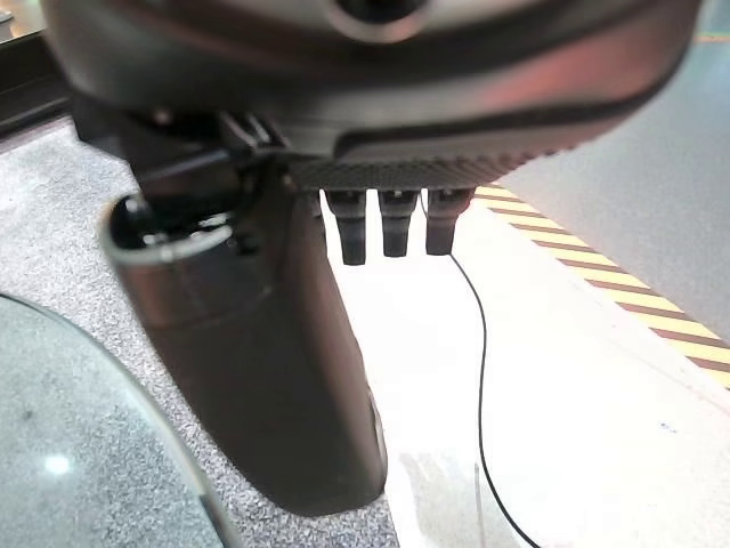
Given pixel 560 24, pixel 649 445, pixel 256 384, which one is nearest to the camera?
pixel 560 24

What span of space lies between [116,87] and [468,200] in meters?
0.099

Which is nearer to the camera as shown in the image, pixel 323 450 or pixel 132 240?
pixel 132 240

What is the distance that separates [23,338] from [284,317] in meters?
0.559

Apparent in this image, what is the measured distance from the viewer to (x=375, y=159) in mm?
57

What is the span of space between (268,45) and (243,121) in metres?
0.011

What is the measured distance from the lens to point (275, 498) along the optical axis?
8.6cm

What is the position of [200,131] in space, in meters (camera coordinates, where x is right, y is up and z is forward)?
(-0.024, 0.022, 0.049)

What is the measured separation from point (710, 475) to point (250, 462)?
1.219 feet

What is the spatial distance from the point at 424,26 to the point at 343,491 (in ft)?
0.341

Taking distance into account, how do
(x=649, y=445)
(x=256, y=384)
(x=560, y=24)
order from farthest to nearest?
(x=649, y=445)
(x=256, y=384)
(x=560, y=24)

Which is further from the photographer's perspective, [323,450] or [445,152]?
[323,450]

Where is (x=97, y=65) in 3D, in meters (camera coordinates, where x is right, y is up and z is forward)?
(-0.035, 0.029, 0.044)

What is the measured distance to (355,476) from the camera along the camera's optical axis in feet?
0.302

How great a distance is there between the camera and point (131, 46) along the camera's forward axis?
0.044 m

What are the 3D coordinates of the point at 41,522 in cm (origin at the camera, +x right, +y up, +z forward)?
(-30.5, -22.2, 30.8)

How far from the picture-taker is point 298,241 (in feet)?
0.197

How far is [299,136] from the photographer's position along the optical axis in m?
0.052

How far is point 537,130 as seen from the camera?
0.053m

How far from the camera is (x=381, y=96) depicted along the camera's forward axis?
5.1 centimetres

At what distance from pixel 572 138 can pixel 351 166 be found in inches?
1.41

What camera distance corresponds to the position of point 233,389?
63mm
